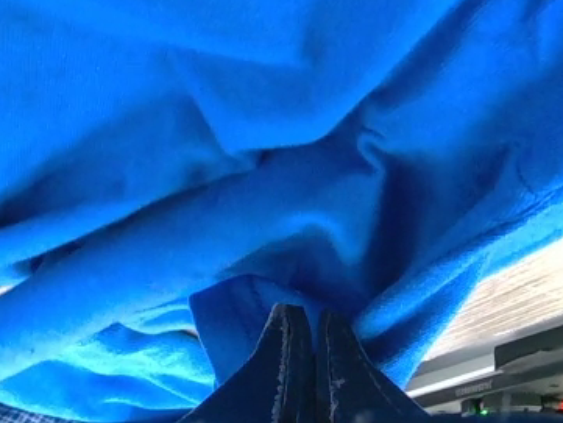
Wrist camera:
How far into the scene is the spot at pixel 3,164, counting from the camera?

About 13.1 centimetres.

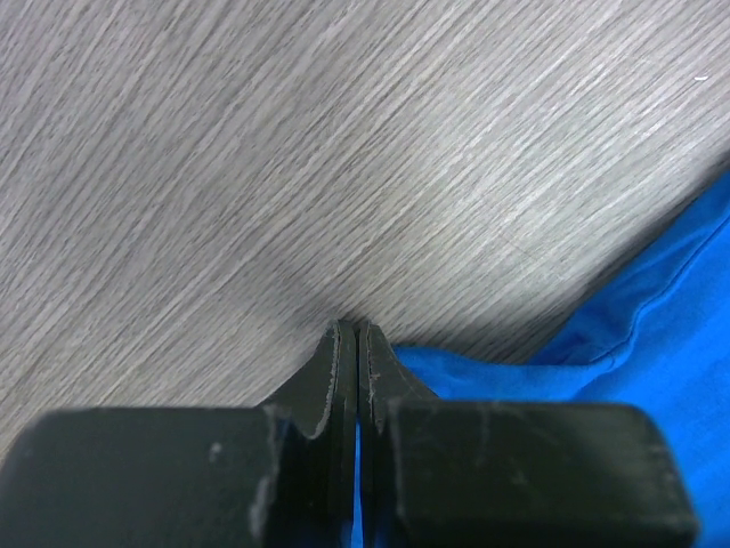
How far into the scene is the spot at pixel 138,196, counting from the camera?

About 14.2 centimetres.

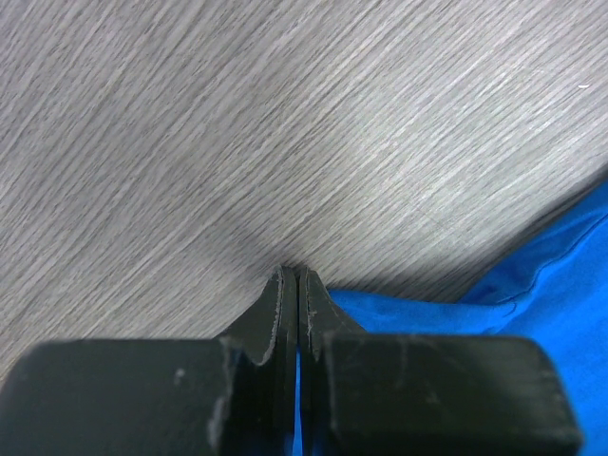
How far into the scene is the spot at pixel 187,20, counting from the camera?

About 12.4 centimetres.

